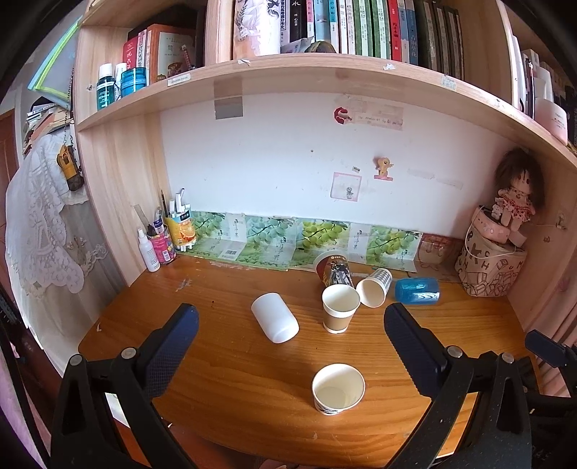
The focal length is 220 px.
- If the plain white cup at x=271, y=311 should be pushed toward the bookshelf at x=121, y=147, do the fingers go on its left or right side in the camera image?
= right
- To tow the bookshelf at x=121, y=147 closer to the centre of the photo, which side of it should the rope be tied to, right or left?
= right
